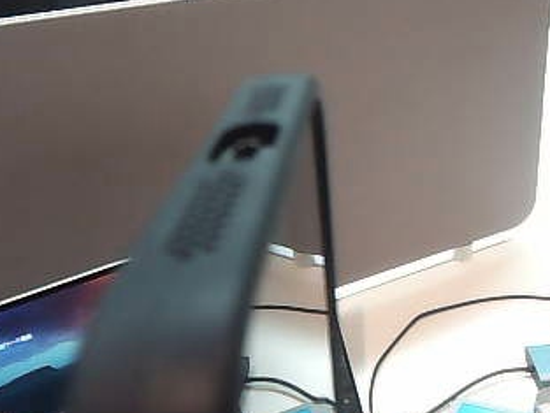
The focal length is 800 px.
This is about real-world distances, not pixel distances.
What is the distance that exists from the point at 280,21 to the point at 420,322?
34.1 cm

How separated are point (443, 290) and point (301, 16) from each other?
0.35 meters

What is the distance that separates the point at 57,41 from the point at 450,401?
44.8 cm

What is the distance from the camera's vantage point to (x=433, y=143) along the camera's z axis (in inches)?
32.48

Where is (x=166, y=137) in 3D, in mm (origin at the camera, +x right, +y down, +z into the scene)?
(-93, -59, 701)

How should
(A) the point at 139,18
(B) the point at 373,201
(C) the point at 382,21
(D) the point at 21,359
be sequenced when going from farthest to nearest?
(B) the point at 373,201
(C) the point at 382,21
(A) the point at 139,18
(D) the point at 21,359

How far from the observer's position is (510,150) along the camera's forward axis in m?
0.88

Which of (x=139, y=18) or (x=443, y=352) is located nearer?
(x=139, y=18)

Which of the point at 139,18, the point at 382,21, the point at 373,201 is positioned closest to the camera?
the point at 139,18

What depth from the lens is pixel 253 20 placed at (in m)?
0.69

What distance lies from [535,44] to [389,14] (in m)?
0.19

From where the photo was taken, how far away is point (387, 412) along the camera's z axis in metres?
0.71

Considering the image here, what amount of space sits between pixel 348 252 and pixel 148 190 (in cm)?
23.2

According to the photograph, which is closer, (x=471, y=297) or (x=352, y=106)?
(x=352, y=106)

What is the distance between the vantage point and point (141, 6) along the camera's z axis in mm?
648

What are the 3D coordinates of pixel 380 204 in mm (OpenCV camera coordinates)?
(110, -2, 828)

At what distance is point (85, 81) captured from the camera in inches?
25.76

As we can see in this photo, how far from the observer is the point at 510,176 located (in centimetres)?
89.2

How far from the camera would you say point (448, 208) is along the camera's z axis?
0.87 meters

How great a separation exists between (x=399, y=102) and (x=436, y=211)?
0.14 metres

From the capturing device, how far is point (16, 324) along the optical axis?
22.55 inches

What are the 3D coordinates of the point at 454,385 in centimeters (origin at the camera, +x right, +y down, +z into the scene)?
(16.5, 16.6, 72.8)
